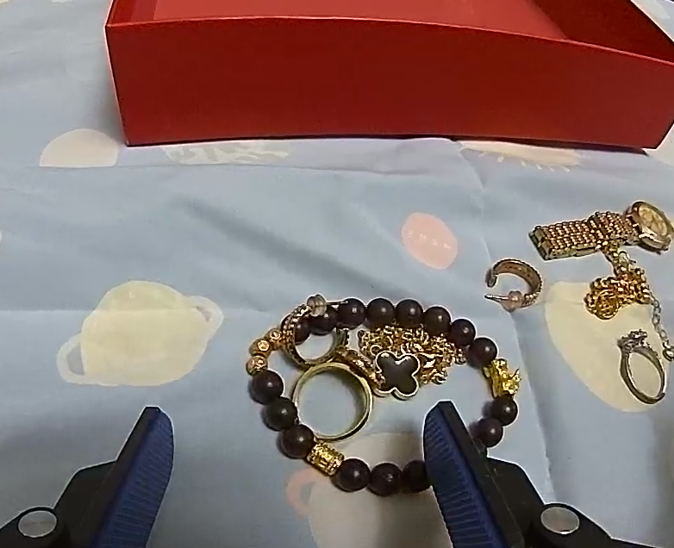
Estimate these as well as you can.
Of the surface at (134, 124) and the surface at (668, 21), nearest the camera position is the surface at (134, 124).
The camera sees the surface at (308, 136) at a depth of 0.191 m.
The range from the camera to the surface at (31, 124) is 0.177 m.
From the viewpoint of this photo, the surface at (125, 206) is 0.149 m away.
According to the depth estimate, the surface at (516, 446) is 0.133 m from the camera.
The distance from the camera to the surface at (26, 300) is 0.131 m.
